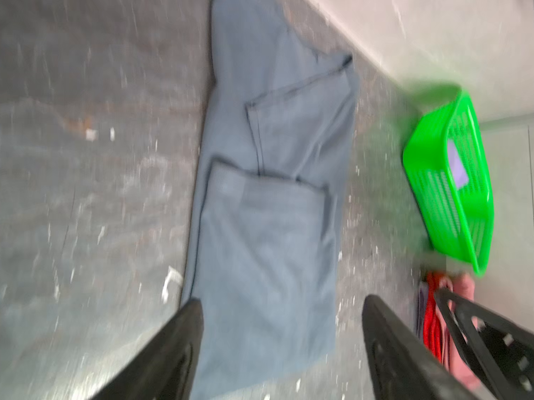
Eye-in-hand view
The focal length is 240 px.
What lateral offset do the fingertips have to make up to be aligned with the cloth @ (263, 244), in centimetres? Use signs: + is right.
Answer:
-2.1
Is the cloth @ (263, 244) beyond where the jaws end up after a 10 cm advance along their pointing direction? Reply YES or NO.
Answer:
YES
